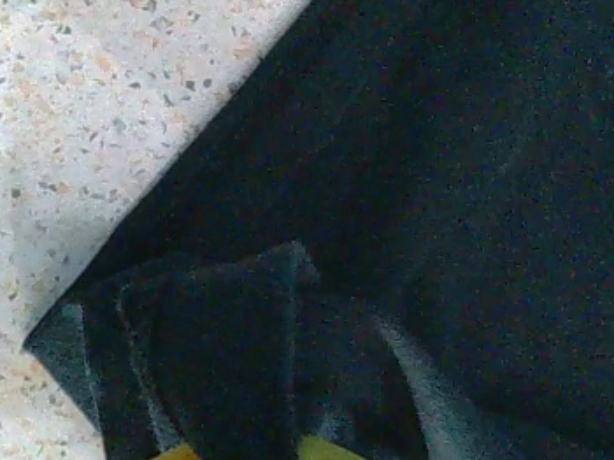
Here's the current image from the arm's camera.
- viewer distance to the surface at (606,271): 24.5cm
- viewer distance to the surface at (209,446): 7.9cm
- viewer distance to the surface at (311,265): 18.3cm
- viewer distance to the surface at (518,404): 22.9cm
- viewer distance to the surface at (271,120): 18.7cm
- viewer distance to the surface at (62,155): 16.2cm
